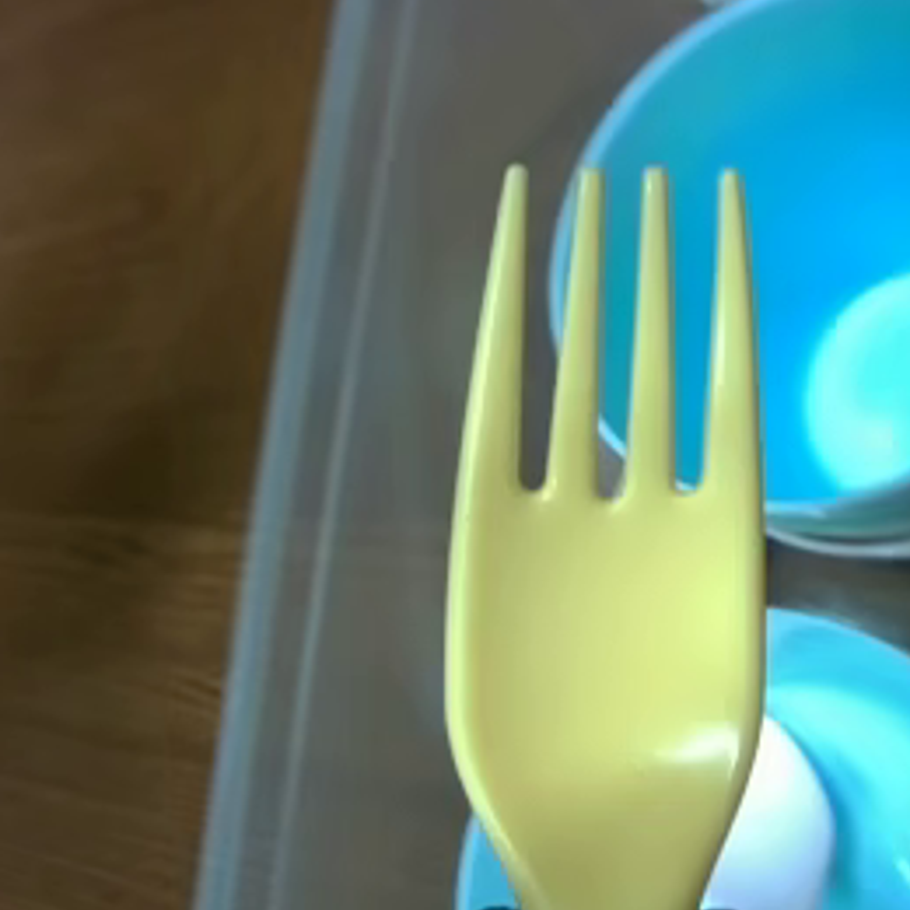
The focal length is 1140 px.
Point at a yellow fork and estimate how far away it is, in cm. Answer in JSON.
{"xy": [607, 656], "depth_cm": 9.4}
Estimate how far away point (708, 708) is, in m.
0.093
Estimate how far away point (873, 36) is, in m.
0.159
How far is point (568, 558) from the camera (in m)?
0.096
